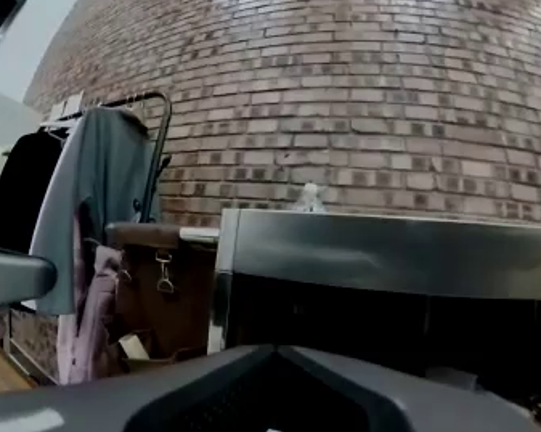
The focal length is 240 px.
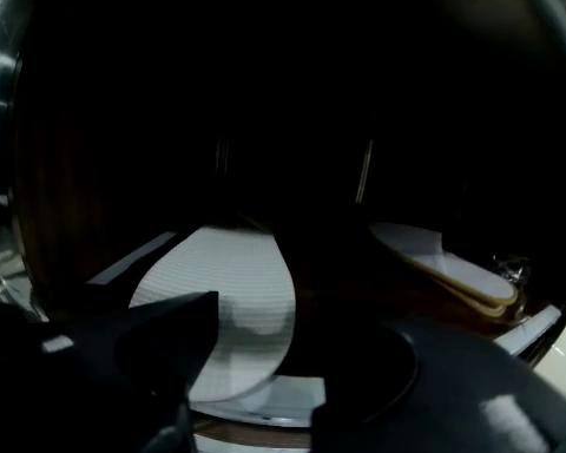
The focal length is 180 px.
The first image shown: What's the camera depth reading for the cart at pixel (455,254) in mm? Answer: 209
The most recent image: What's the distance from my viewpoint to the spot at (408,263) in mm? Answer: 243
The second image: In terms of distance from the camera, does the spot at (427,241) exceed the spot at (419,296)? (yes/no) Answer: yes
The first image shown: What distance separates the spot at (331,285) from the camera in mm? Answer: 247
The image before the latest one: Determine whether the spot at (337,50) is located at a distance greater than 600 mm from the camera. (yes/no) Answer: yes
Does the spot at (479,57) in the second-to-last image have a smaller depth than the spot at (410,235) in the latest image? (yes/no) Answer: no
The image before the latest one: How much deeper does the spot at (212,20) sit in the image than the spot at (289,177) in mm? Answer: 254
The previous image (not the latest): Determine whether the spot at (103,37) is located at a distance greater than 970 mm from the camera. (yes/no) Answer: yes
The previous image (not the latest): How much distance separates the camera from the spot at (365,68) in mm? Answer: 781
